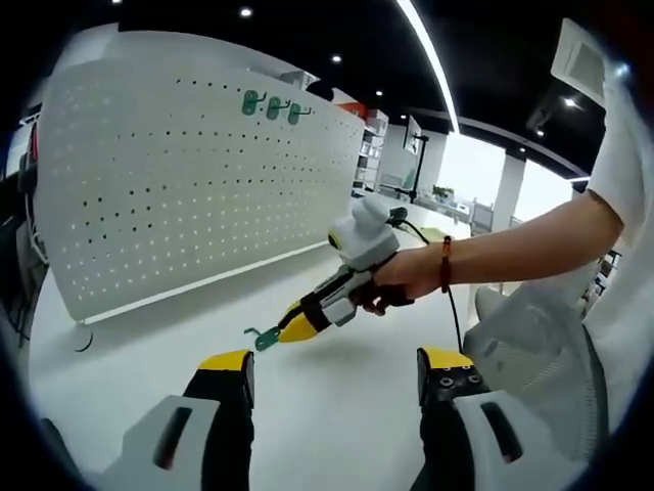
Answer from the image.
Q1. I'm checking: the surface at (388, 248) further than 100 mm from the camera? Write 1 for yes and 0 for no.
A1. 1

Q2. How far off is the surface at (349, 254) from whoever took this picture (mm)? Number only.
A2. 242

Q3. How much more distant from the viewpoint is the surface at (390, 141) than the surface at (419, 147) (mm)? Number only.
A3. 2778

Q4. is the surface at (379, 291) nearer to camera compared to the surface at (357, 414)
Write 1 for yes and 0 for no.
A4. 0

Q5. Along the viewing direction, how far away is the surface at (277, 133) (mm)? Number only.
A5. 345

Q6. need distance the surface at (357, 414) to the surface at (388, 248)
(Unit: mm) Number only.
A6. 196

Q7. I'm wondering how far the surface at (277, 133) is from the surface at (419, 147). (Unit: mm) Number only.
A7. 2355

